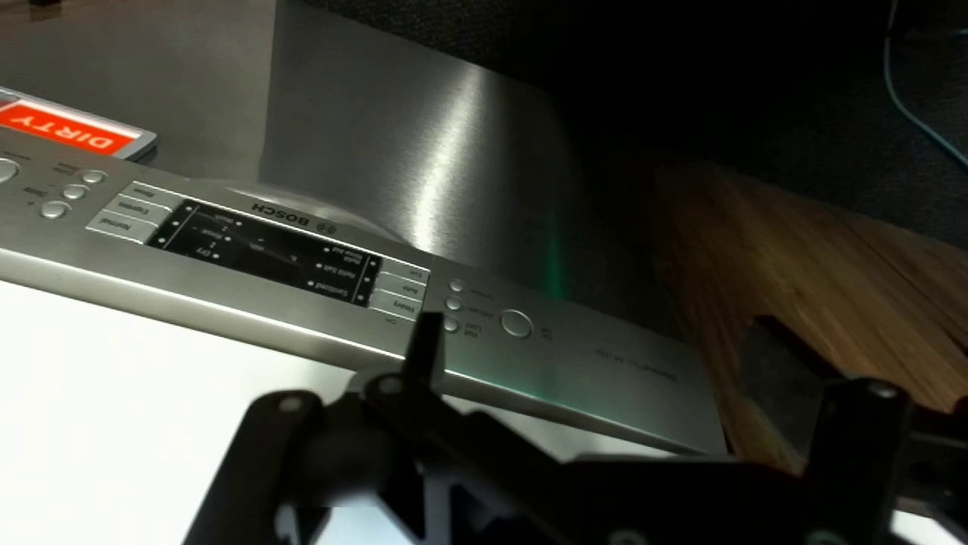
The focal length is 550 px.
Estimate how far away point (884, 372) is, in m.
0.52
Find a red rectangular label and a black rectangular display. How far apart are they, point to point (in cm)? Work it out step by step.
Red rectangular label: pixel (65, 131), depth ≈ 35.7 cm
Black rectangular display: pixel (206, 233), depth ≈ 31.4 cm
Gap in the image plane ≈ 13.2 cm
Depth gap = 35.7 − 31.4 = 4.3 cm
Total distance = √(gap in the image plane² + depth gap²) = √(13.2² + 4.3²) = 13.9 cm
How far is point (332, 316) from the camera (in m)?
0.30
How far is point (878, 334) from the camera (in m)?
0.58
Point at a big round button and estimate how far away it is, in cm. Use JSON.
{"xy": [516, 322], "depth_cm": 34.5}
